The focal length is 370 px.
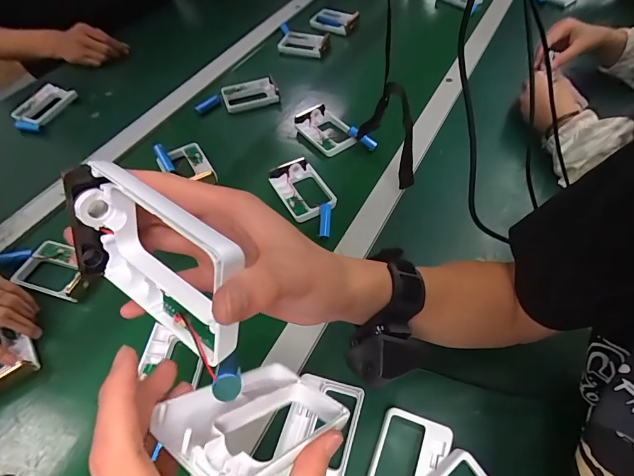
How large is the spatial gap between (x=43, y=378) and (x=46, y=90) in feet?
1.985

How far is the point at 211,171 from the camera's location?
580mm

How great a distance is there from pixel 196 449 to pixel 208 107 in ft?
2.162

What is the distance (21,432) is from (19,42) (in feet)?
2.791

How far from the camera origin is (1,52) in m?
0.923

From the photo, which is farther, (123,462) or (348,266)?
(348,266)

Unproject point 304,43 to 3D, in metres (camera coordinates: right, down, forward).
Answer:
(-0.021, -0.425, 0.857)

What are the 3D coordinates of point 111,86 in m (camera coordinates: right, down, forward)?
(-0.429, -0.316, 0.853)

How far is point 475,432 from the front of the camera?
0.344 metres

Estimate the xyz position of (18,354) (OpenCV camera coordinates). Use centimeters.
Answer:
(-33.1, 13.3, 44.2)

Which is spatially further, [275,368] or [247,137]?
[247,137]

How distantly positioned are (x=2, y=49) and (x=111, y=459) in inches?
43.31

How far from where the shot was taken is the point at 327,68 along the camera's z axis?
0.803 m

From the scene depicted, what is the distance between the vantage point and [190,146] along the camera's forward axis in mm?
643

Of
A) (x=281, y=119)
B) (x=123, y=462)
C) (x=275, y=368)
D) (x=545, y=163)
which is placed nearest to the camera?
(x=123, y=462)

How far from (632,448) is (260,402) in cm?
23.0

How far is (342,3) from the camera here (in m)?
0.978

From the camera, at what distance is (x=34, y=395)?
1.372 feet

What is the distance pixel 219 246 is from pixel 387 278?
0.435 feet

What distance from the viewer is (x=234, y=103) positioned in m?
0.741

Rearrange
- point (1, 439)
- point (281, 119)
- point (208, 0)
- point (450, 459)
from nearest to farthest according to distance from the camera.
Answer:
point (450, 459), point (1, 439), point (281, 119), point (208, 0)

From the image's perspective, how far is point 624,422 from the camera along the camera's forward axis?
8.29 inches

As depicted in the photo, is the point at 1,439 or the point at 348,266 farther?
the point at 1,439
